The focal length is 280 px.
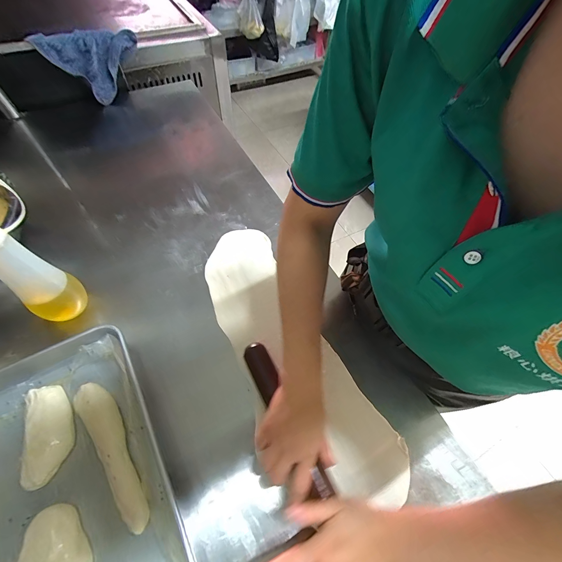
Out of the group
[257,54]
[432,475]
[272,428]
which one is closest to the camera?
[272,428]

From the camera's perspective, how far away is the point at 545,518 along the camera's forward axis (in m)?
0.229

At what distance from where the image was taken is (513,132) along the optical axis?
0.559 feet

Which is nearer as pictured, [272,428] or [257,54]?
[272,428]

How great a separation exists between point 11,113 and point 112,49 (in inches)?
14.48

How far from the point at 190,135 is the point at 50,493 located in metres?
0.869

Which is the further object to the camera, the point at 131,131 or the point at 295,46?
the point at 295,46

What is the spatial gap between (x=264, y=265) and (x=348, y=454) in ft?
1.140

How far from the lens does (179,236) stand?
0.601 metres

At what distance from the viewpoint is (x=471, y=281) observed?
0.191m

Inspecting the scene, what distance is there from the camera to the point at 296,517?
0.314 meters

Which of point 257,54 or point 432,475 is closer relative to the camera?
point 432,475

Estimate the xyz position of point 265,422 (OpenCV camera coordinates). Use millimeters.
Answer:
(-20, 184, 364)

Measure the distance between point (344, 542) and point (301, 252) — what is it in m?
0.320

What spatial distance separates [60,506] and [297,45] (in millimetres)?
2941

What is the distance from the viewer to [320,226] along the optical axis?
0.345m

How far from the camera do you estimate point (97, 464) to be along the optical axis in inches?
15.32

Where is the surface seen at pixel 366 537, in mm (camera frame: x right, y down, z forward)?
(92, 273, 299)

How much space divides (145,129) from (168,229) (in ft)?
1.938

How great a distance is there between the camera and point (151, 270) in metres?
0.555

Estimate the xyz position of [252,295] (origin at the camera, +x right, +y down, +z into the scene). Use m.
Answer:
(-0.053, 0.027, 0.529)

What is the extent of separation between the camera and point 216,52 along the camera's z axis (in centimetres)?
97.5

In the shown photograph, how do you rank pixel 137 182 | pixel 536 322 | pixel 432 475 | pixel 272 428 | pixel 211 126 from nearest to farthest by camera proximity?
pixel 536 322 < pixel 272 428 < pixel 432 475 < pixel 211 126 < pixel 137 182
